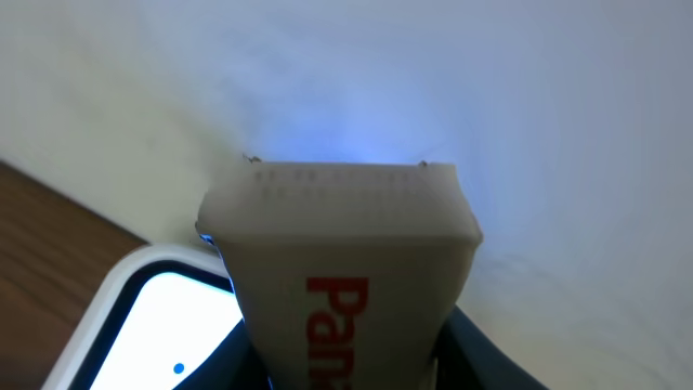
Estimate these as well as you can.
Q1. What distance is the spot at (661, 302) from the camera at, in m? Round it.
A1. 0.16 m

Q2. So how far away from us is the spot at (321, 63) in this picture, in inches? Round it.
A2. 5 in

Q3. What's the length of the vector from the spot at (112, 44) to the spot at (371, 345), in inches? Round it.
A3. 6 in

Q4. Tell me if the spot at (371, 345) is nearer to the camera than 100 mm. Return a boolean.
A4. true

